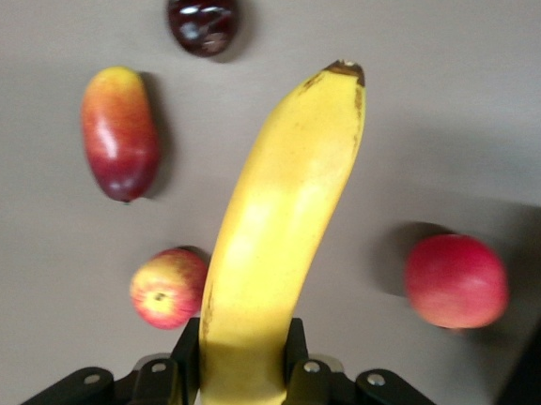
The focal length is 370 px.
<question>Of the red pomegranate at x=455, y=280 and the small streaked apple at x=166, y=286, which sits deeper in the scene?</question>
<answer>The small streaked apple</answer>
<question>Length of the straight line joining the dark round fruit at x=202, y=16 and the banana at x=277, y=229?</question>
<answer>Roughly 22.5 cm</answer>
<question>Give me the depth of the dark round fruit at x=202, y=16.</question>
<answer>Roughly 28.1 cm</answer>
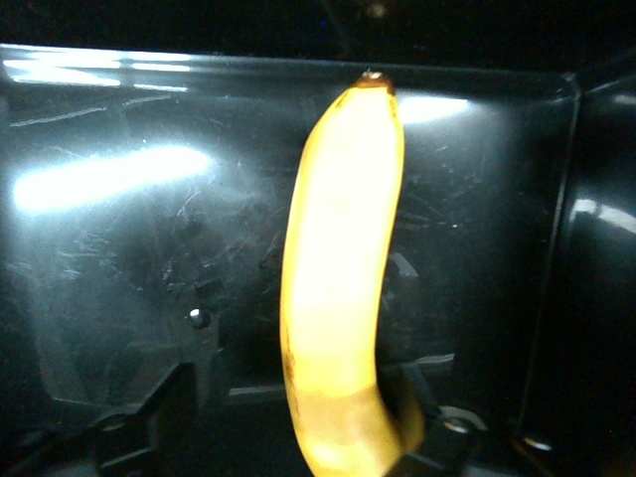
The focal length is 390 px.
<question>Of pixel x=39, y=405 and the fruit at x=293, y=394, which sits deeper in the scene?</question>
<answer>Pixel x=39, y=405</answer>
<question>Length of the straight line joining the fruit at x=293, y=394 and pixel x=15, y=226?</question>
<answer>Roughly 13.6 cm</answer>
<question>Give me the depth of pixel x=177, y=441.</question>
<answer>Roughly 13.4 cm</answer>
